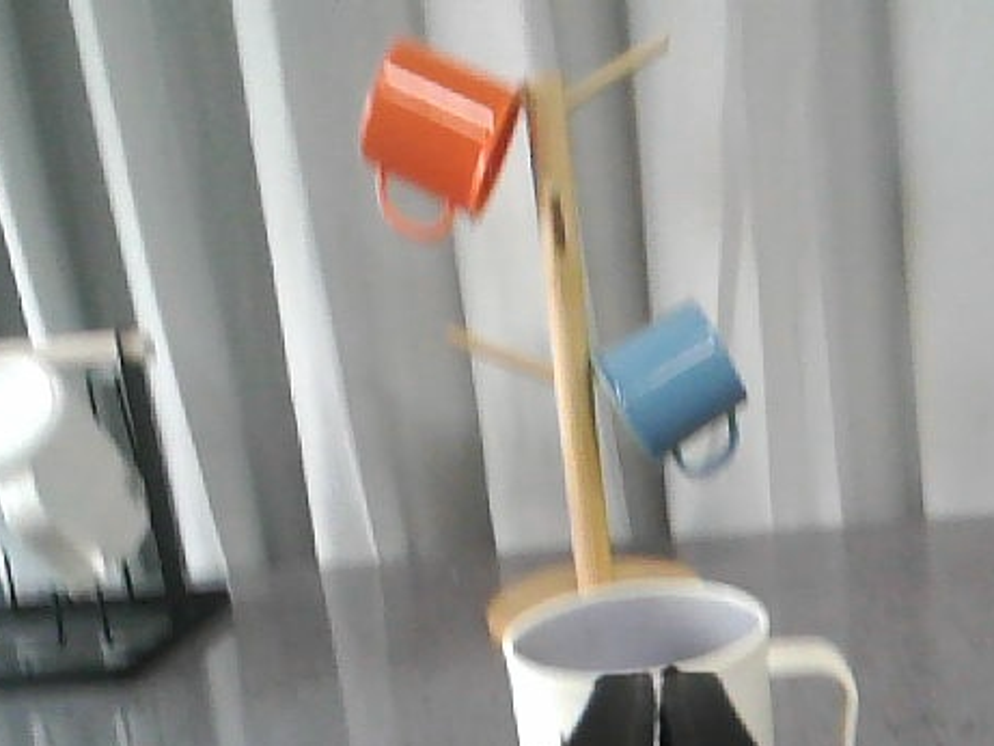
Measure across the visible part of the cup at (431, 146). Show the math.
True size ~ 7.2 cm
Endpoints: (363, 118), (496, 173)
Apparent size = sqrt((496 - 363)**2 + (173 - 118)**2) = 144 px
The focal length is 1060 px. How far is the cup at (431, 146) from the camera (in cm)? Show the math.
Depth = focal length * true size / apparent size = 1060 * 7.2 / 144 = 53.0 cm
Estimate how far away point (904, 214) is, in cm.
72.4
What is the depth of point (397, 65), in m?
0.548
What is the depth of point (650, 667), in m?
0.372
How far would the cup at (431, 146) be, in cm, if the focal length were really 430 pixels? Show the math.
Depth = focal length * true size / apparent size = 430 * 7.2 / 144 = 21.5 cm
